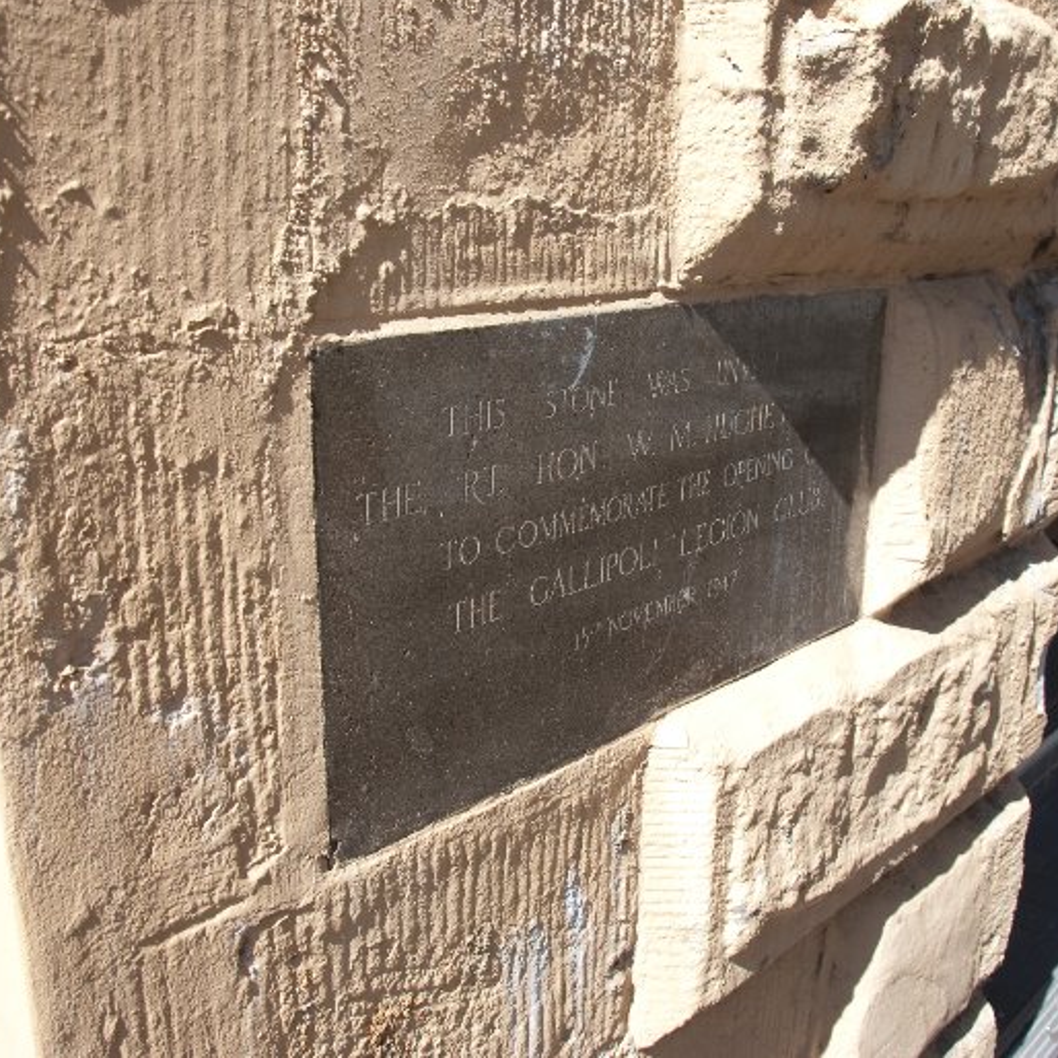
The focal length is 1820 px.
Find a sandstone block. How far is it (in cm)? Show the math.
Position in the image: (830, 777)
Opposite edges: (632, 1007), (1056, 562)
Apparent span = sqrt((1056 - 632)^2 + (1007 - 562)^2) = 615 px
Real span ≈ 61.2 cm
Distance from the camera = focal length * real span / apparent span = 1820 * 61.2 / 615 = 181.1 cm
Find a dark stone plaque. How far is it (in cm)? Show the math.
Position in the image: (573, 532)
Opposite edges: (326, 692), (877, 338)
Apparent span = sqrt((877 - 326)^2 + (692 - 338)^2) = 655 px
Real span ≈ 54.9 cm
Distance from the camera = focal length * real span / apparent span = 1820 * 54.9 / 655 = 152.5 cm
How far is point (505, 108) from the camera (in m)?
1.402
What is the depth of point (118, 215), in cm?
119.1
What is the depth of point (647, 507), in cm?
160.8
